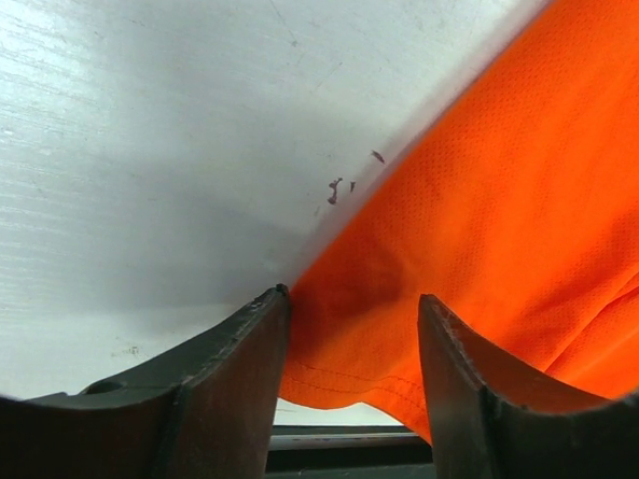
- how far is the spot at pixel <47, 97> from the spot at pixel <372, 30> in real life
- Around 76 millimeters.
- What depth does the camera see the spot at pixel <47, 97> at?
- Around 110 millimeters.
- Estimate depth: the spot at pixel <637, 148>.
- Around 154 millimeters.
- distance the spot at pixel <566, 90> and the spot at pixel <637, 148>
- Around 47 millimeters.
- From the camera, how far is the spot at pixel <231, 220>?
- Around 137 millimeters.
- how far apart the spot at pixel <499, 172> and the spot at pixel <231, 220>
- Around 84 millimeters.
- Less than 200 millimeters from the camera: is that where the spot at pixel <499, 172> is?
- Yes.
